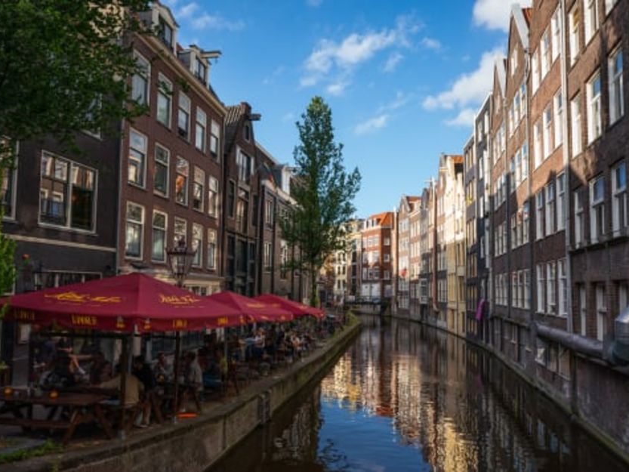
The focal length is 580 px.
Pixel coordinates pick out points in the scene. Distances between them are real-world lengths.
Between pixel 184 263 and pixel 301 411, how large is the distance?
694 centimetres

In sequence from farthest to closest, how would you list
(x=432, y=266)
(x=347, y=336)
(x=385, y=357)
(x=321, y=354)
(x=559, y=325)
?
1. (x=432, y=266)
2. (x=347, y=336)
3. (x=385, y=357)
4. (x=321, y=354)
5. (x=559, y=325)

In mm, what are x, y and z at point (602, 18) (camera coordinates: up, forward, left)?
(6377, 16678, -8461)

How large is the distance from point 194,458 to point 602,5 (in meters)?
16.6

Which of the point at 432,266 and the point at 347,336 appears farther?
the point at 432,266

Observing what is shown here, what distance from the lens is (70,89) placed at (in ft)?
34.3

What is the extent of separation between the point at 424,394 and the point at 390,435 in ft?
23.8

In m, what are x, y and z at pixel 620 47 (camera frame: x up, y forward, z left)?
(5.06, 15.29, -8.23)

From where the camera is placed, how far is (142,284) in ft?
36.5

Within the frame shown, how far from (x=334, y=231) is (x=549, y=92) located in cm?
2182

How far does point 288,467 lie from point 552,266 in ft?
47.8

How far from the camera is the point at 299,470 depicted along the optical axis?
1329 cm

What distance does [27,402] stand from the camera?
33.3ft

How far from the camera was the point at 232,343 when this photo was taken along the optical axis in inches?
898

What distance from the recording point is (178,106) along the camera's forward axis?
92.6 ft

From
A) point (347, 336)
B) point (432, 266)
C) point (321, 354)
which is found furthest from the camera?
point (432, 266)

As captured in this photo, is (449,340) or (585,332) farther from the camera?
(449,340)

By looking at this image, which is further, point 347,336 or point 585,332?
point 347,336

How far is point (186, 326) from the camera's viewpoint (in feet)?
37.1

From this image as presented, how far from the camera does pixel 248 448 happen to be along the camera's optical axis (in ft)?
48.4

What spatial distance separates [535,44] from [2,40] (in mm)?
23300

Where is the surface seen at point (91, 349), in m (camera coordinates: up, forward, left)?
(-3.96, 20.36, 7.79)

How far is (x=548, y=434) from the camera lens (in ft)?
55.0
